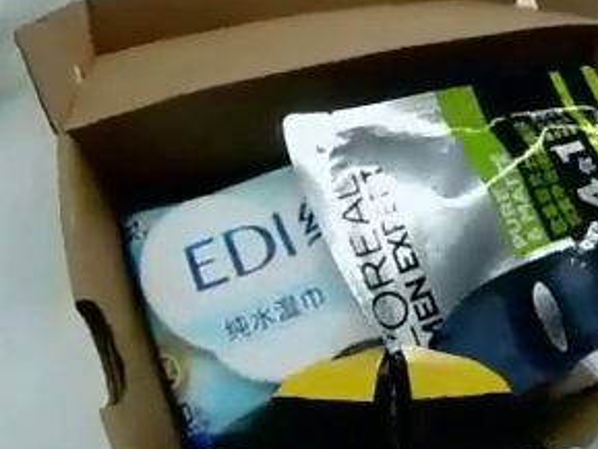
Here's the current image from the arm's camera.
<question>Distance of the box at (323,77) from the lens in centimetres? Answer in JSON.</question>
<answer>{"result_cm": 16.0}</answer>
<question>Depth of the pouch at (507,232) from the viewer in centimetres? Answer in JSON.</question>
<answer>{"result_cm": 14.2}</answer>
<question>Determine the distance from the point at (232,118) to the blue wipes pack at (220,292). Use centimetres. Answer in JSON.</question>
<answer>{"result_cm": 6.4}</answer>
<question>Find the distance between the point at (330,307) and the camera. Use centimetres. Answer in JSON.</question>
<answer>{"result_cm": 13.8}</answer>
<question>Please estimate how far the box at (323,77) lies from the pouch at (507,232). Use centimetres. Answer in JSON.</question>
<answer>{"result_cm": 9.0}</answer>
